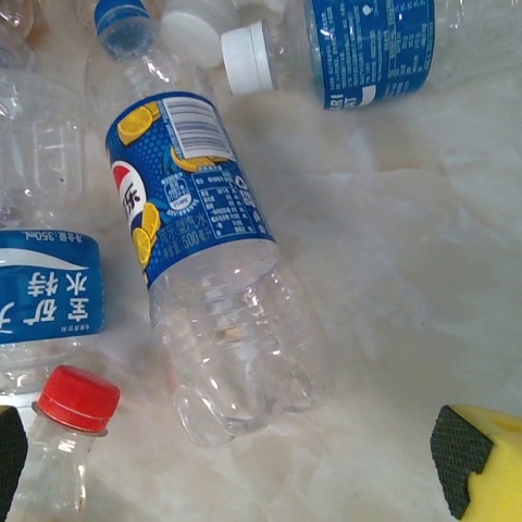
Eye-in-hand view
Query: True or false: from the camera, it is false that the blue-labelled bottle at pixel column 196, row 208 is right of the glossy red cap at pixel column 77, row 395?
Result: false
Query: From the camera's view, which side of the glossy red cap at pixel column 77, row 395, left or right, is farther from the gripper?
Result: left
